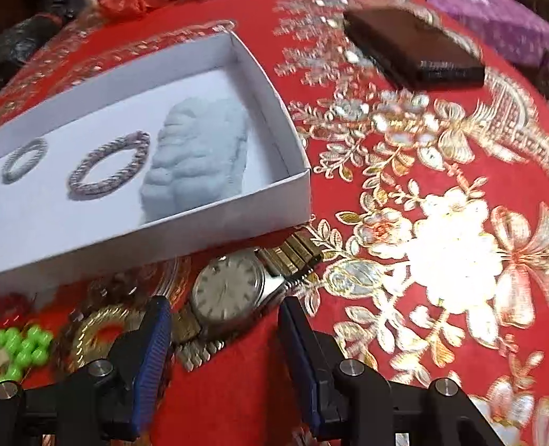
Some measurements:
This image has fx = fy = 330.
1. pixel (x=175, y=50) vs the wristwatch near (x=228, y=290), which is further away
pixel (x=175, y=50)
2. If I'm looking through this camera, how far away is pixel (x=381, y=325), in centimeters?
The depth is 12.8 cm.
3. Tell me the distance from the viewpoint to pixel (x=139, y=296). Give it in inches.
The depth is 5.6 in.
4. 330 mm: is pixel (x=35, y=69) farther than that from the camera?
Yes.
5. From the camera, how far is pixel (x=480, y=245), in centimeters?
Somewhere near 14.2 cm.
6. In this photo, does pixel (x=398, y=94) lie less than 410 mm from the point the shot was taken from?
Yes.
